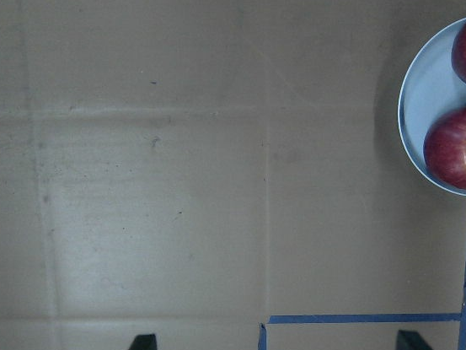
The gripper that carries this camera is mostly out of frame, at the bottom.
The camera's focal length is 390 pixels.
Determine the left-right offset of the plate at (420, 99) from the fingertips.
right: 6.7 inches
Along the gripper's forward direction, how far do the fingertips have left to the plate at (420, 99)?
10.5 inches
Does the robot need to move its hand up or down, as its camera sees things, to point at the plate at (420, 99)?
up
